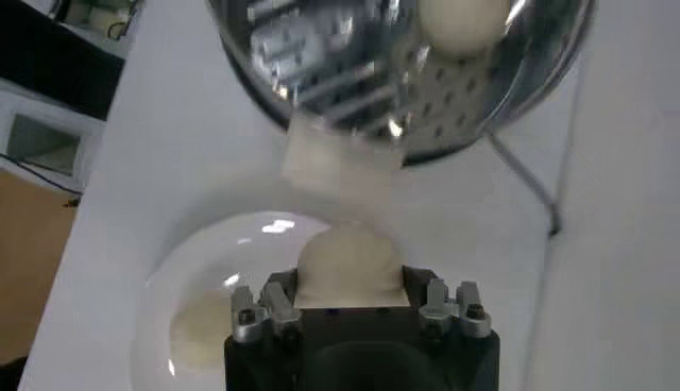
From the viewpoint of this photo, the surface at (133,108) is 0.421 meters away.
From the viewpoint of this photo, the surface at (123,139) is 0.417 meters away.
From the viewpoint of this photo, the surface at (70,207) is 1.080 meters away.
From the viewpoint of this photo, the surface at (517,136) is 0.482 meters away.
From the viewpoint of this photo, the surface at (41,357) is 0.392 meters away.
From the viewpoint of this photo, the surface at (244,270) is 0.419 meters away.
